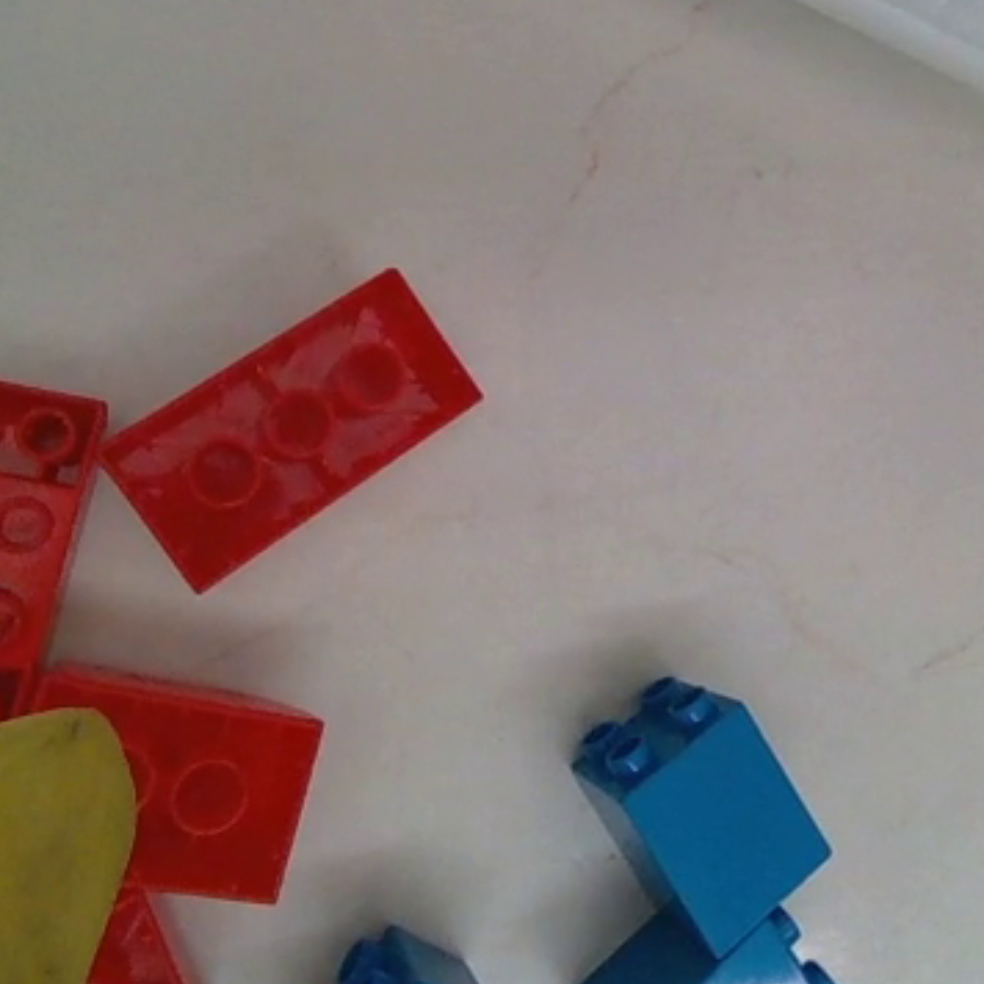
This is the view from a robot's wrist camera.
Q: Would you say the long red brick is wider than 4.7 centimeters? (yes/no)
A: no
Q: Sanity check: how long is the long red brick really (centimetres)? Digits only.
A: 6.3
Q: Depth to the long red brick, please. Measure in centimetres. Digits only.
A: 20.3
